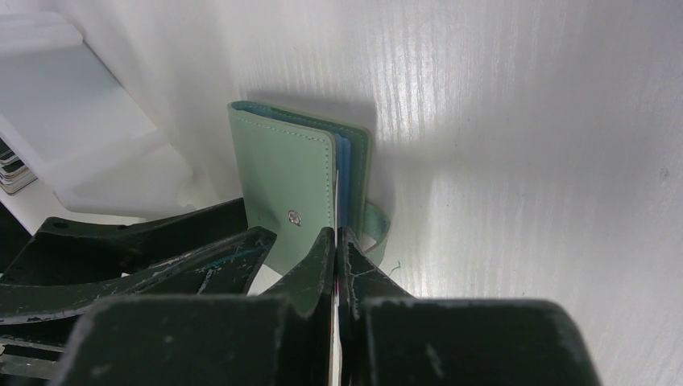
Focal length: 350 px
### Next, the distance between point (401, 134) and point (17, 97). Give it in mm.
Estimated: 223 mm.

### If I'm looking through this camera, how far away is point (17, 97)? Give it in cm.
About 20.2 cm from the camera.

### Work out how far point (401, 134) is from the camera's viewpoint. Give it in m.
Close to 0.157 m.

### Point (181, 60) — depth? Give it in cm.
The camera is 20.5 cm from point (181, 60).

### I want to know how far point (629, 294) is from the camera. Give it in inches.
Its depth is about 5.5 in.

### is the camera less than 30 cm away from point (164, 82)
Yes.

